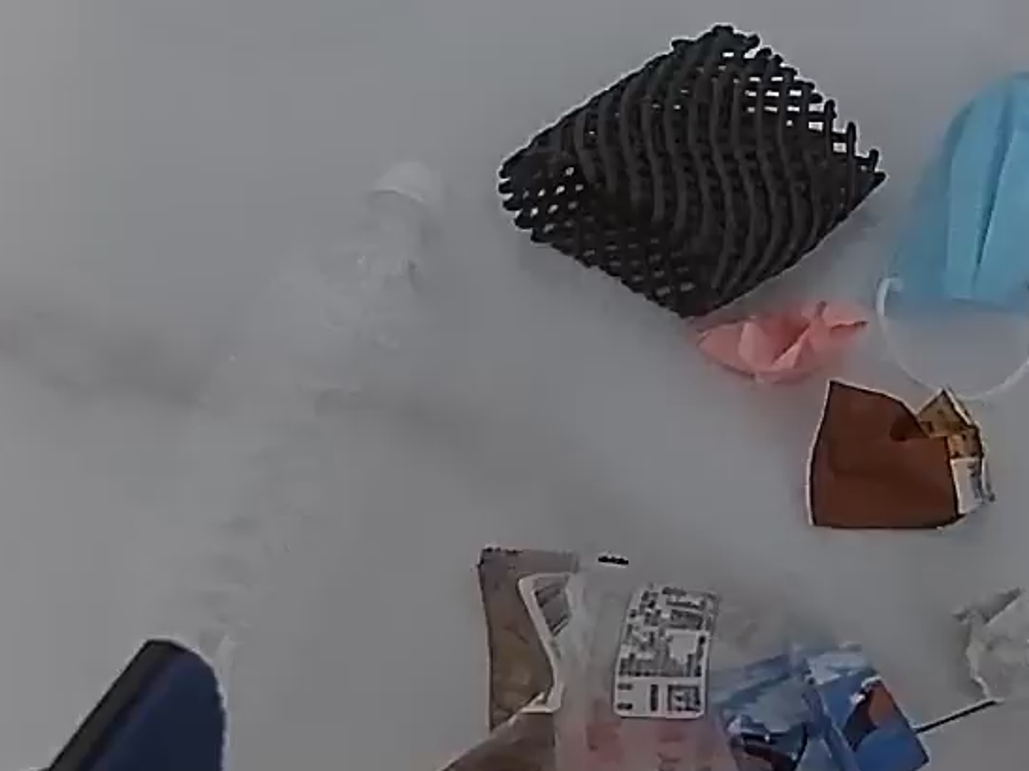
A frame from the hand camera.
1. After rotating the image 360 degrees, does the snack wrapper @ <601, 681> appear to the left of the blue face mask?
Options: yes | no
yes
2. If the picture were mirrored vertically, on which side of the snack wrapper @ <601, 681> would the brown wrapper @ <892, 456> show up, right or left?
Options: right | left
right
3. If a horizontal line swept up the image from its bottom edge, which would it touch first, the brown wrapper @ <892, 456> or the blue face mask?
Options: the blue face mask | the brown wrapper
the brown wrapper
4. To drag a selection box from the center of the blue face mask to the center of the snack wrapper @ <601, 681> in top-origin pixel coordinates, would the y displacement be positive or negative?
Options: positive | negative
positive
